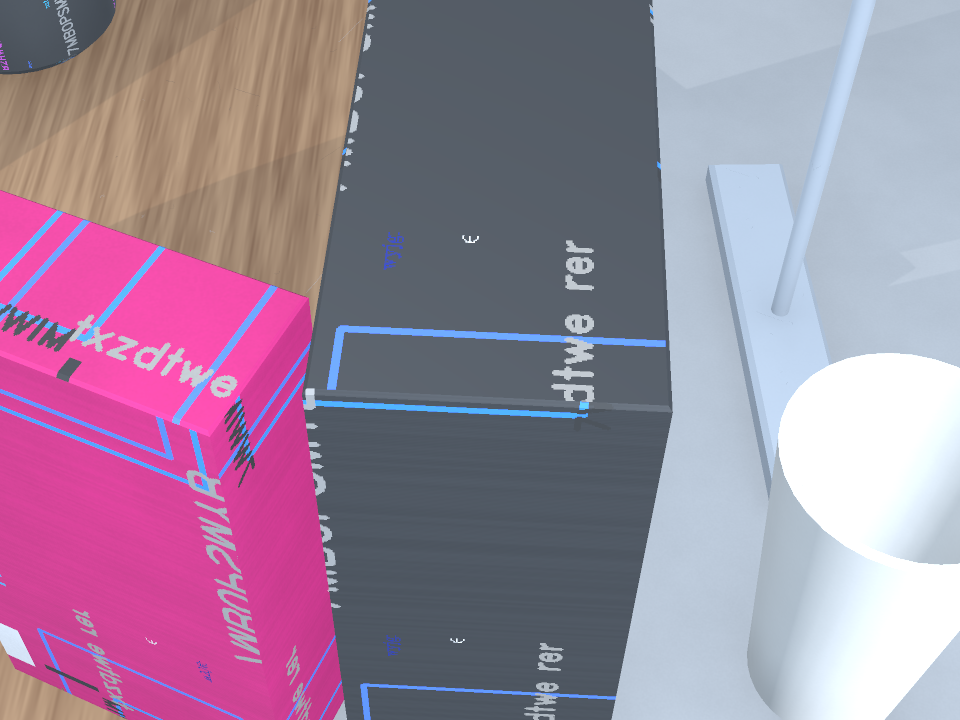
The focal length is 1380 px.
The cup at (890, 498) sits 39.5 cm from the camera.
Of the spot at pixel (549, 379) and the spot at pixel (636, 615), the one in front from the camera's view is the spot at pixel (549, 379).
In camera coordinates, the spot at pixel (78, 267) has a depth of 28.8 cm.
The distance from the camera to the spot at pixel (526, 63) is 29.2 cm.
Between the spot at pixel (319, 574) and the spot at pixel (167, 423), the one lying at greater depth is the spot at pixel (319, 574).
